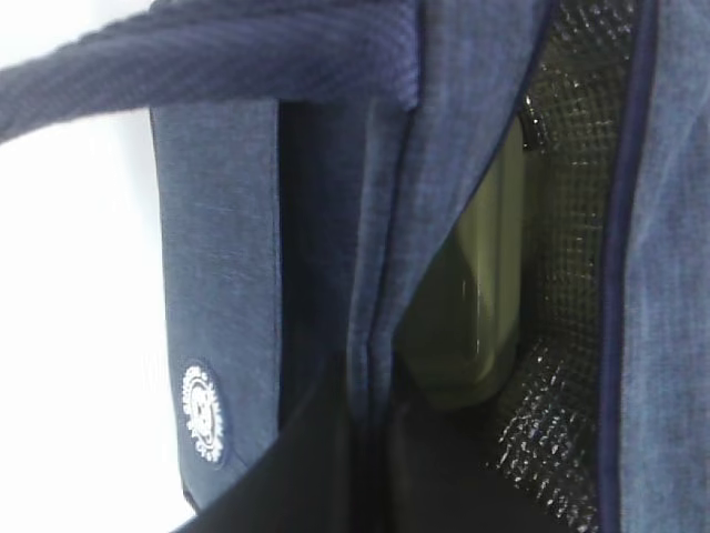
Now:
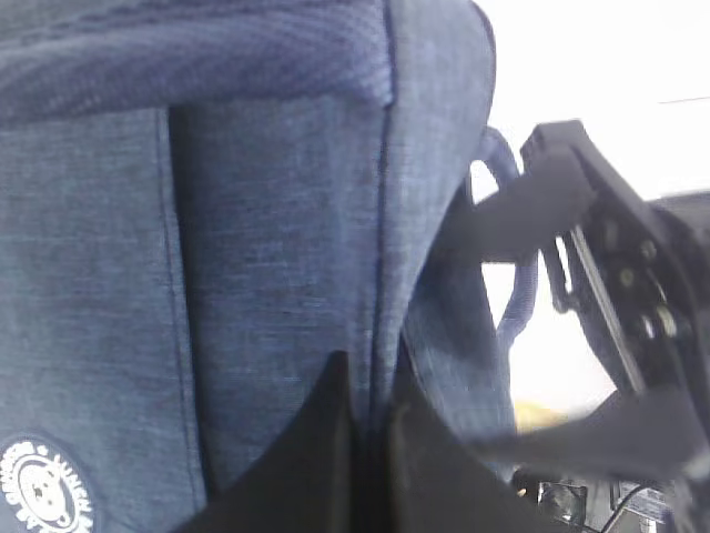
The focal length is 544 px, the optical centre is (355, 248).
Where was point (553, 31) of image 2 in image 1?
out of view
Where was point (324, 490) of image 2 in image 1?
on the gripper
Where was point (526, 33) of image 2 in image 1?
out of view
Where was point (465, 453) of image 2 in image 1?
on the gripper
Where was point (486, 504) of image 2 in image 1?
on the gripper
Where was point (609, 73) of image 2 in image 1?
out of view
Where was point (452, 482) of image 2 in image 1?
on the gripper
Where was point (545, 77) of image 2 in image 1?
out of view
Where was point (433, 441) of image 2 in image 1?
on the gripper
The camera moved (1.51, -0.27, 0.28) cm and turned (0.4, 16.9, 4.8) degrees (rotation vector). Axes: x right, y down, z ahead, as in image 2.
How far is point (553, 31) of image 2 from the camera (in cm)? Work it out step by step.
Match in image 1: out of view, so can't triangulate
Estimated depth ≈ 47.1 cm
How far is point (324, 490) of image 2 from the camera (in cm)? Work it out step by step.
Match in image 1: it moves with the camera, so can't triangulate
Estimated depth ≈ 6.9 cm
